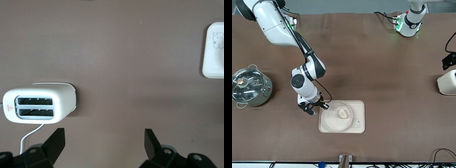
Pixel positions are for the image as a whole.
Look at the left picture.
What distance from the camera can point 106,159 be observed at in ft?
2.12

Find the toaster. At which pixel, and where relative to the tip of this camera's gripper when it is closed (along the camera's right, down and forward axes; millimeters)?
[38,107], offset (-252, 13, 312)

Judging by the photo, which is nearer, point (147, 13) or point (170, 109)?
point (147, 13)

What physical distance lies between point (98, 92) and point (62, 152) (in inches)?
13.72

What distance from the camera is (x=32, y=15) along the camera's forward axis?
0.58 m

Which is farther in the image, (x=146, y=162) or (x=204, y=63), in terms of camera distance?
(x=204, y=63)

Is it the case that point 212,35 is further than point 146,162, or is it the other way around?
point 212,35

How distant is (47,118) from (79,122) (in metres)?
0.18

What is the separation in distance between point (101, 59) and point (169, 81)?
311mm

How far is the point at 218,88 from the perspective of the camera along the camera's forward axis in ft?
1.88

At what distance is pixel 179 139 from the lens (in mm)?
612

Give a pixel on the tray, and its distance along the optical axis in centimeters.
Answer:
[213, 52], 55.3 centimeters

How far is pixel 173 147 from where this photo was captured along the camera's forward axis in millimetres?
618

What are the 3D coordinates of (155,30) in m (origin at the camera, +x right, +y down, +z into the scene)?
(0.177, -0.228, 0.558)

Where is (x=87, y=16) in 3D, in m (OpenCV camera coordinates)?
(-0.108, -0.291, 0.566)

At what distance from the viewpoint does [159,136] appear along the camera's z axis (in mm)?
615

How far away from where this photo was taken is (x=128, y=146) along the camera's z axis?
2.068 ft

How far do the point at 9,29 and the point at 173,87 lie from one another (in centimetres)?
75.9

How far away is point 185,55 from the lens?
1.849ft
